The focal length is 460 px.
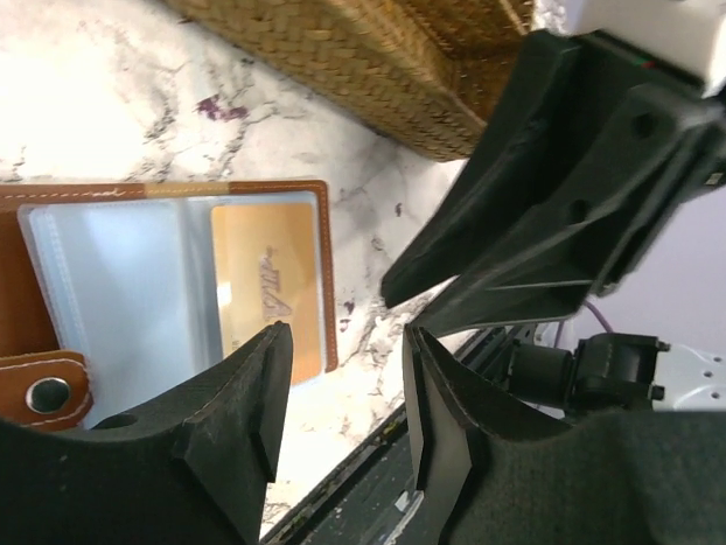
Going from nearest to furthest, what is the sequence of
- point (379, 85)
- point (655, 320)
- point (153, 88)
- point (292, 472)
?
point (153, 88)
point (379, 85)
point (292, 472)
point (655, 320)

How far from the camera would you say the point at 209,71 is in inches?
7.44

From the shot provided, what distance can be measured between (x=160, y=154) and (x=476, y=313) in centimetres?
14.2

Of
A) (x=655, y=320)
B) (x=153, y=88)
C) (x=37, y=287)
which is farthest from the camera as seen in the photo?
(x=655, y=320)

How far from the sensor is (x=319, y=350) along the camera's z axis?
232 millimetres

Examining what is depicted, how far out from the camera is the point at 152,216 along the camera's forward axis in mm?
167

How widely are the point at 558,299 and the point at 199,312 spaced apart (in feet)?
0.52

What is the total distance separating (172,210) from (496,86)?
0.815ft

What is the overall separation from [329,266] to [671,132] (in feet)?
0.52

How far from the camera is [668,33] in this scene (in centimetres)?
15.2

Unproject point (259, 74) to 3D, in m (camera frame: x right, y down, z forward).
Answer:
(-0.047, -0.091, 0.209)

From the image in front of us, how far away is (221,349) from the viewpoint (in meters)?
0.19

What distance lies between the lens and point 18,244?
0.14m

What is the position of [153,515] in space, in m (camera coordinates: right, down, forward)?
(-0.028, 0.032, 0.060)

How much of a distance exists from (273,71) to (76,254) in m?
0.12

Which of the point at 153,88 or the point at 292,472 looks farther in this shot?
the point at 292,472

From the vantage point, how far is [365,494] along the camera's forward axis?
309mm

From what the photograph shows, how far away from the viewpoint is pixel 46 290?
0.14 meters

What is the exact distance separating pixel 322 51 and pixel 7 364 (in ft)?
0.51

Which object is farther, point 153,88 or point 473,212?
point 473,212

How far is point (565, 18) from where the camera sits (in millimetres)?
606

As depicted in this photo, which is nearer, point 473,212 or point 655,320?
point 473,212

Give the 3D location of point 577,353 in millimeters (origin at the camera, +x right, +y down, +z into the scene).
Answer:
(216, 81, 457)
